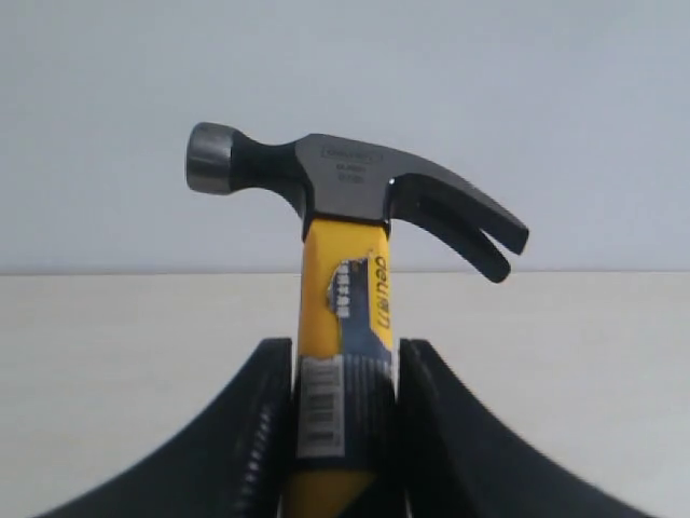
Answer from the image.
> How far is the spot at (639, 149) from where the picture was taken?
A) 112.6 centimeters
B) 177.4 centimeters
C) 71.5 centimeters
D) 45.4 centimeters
D)
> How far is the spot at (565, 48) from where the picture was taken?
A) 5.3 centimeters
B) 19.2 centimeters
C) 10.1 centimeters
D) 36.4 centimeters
D)
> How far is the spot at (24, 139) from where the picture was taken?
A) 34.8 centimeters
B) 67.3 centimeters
A)
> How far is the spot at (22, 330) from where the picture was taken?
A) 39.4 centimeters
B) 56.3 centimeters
A)
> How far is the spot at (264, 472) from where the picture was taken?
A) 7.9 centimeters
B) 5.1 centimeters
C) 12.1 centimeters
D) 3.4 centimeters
A)
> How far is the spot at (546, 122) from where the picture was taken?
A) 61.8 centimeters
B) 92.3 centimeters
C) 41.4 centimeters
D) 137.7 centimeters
C)
